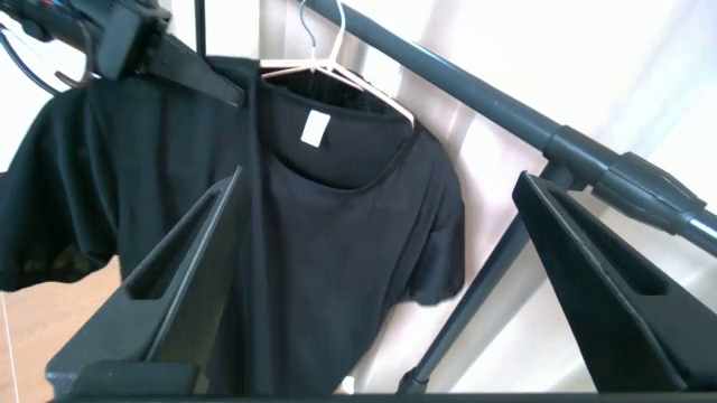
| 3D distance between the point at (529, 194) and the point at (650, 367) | 73 mm |
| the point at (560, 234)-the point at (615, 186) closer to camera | the point at (560, 234) |
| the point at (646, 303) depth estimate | 86 mm |
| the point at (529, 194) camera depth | 140 mm |
